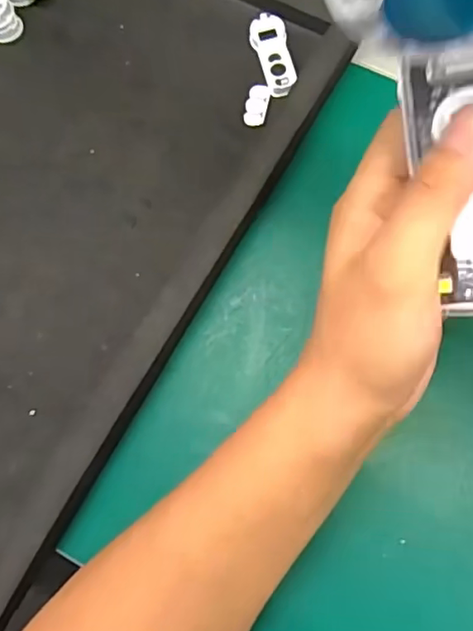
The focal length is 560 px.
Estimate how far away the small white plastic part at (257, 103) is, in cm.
35.5
